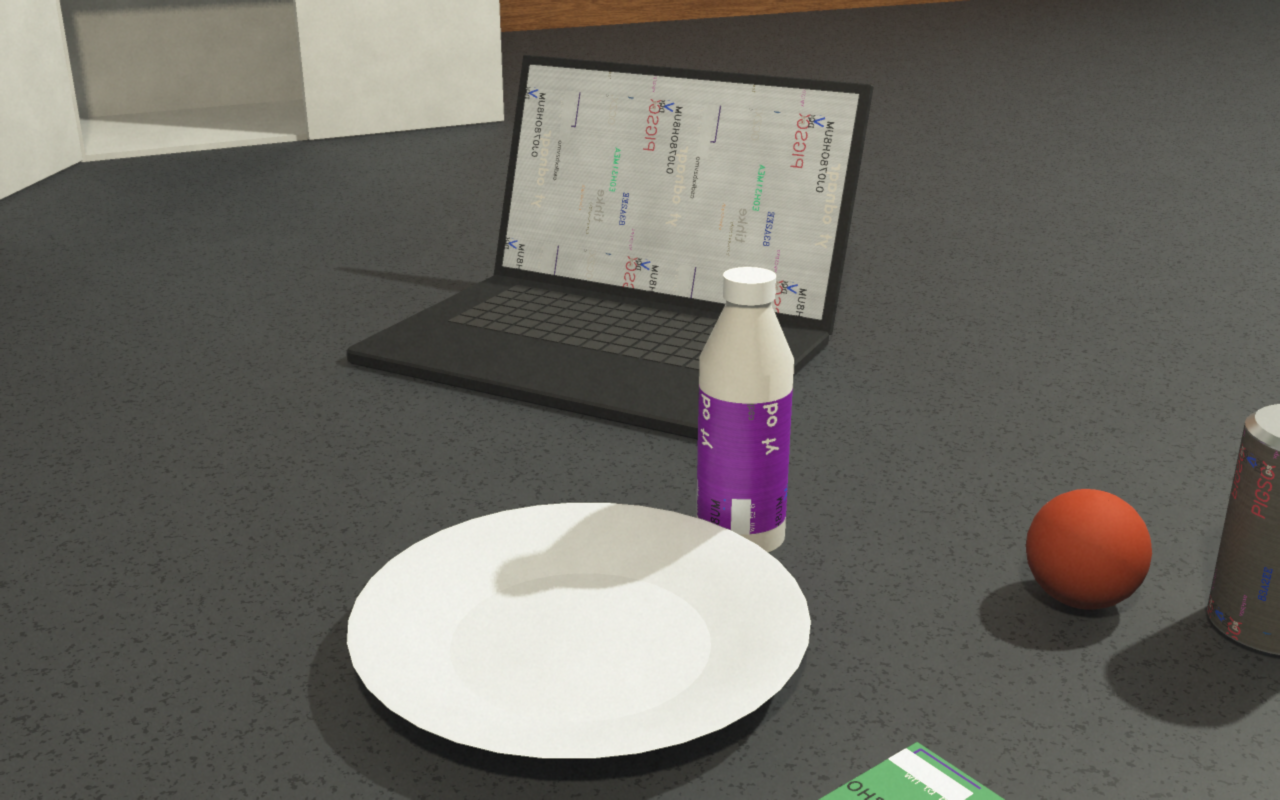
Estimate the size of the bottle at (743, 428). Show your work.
True span ≈ 16.0 cm
Opposite edges: (739, 534), (750, 267)
Span in pixels = √((750 − 739)² + (534 − 267)²) = 267 px
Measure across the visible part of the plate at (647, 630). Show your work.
True span ≈ 23.8 cm
Opposite edges: (348, 630), (809, 630)
Span in pixels = 809 − 348 = 461 px
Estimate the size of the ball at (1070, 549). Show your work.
True span ≈ 6.5 cm
Opposite edges: (1026, 549), (1151, 549)
Span in pixels = 1151 − 1026 = 125 px
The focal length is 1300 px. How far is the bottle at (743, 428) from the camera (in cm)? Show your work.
Depth = focal length × true span ÷ span in pixels = 1300 × 16.0 ÷ 267 = 77.9 cm
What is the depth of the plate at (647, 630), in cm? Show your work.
Depth = focal length × true span ÷ span in pixels = 1300 × 23.8 ÷ 461 = 67.1 cm
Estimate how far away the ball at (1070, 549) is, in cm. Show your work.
Depth = focal length × true span ÷ span in pixels = 1300 × 6.5 ÷ 125 = 67.6 cm
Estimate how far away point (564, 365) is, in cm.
103.6
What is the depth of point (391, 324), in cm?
115.8
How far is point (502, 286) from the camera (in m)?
1.22
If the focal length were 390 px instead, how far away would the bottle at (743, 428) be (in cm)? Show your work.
Depth = focal length × true span ÷ span in pixels = 390 × 16.0 ÷ 267 = 23.4 cm
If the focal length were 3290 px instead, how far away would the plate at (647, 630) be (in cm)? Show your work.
Depth = focal length × true span ÷ span in pixels = 3290 × 23.8 ÷ 461 = 169.9 cm
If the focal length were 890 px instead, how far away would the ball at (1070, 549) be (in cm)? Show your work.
Depth = focal length × true span ÷ span in pixels = 890 × 6.5 ÷ 125 = 46.3 cm
